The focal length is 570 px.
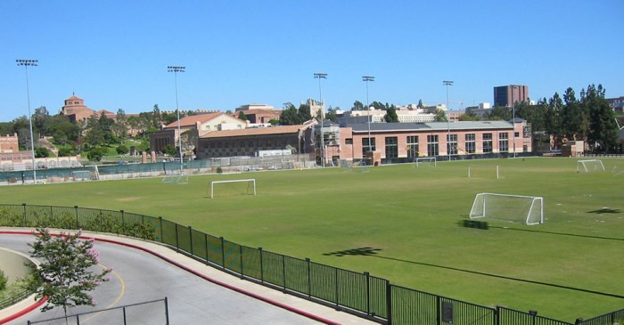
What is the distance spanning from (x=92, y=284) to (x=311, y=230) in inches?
726

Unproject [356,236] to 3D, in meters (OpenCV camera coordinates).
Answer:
(2.45, 4.11, 31.83)

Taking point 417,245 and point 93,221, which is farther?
point 93,221

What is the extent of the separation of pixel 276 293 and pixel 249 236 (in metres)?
12.1

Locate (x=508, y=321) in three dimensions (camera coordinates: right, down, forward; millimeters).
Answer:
(5184, 4208, 15102)

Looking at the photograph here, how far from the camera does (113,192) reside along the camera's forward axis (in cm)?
6456

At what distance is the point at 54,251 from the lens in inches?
681

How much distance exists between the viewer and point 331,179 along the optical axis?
77312 mm

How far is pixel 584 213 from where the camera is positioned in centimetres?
3766

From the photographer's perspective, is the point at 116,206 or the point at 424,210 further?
the point at 116,206

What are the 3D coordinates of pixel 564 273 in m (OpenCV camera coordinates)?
(9.72, 4.28, 22.02)

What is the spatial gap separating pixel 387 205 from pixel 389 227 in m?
11.1

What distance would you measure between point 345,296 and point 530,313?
7.14 m

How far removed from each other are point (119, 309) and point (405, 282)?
33.9ft

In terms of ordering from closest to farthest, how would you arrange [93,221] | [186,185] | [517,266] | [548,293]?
[548,293]
[517,266]
[93,221]
[186,185]

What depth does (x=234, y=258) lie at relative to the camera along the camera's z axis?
79.6 ft

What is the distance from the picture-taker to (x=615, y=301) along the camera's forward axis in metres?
18.3

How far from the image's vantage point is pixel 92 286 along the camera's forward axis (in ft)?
56.3

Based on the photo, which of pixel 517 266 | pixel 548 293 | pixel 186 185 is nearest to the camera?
pixel 548 293

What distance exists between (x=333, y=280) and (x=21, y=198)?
51959 mm

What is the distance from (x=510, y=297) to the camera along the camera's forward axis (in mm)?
18984

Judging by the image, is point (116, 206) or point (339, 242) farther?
point (116, 206)

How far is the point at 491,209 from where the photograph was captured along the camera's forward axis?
130 ft
